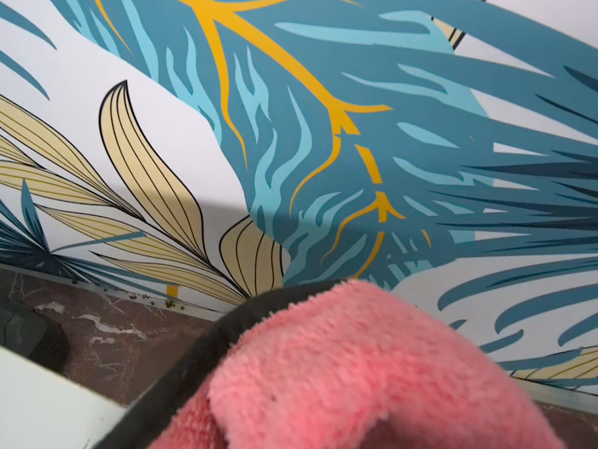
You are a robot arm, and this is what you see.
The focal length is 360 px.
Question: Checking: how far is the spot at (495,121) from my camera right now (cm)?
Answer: 25.7 cm

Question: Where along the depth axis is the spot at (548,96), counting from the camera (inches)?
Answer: 9.4 in

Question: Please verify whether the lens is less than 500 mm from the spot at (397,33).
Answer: yes

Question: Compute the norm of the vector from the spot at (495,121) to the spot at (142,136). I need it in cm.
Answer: 29.1 cm

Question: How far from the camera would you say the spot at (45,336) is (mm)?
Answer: 449 mm

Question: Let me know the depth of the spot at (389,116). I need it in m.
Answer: 0.270 m

